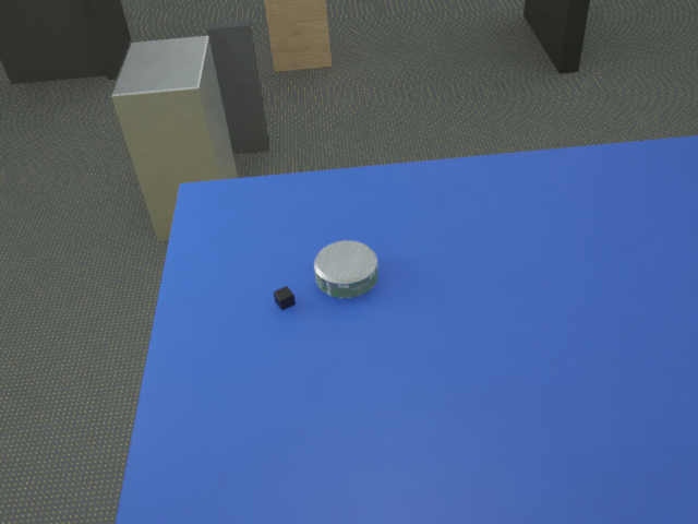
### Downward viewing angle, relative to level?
42 deg

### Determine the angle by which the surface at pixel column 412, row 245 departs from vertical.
90 deg

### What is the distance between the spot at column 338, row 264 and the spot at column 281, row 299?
0.088 m

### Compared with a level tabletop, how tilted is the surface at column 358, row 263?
0 deg

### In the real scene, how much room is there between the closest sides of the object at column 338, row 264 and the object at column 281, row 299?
0.039 m

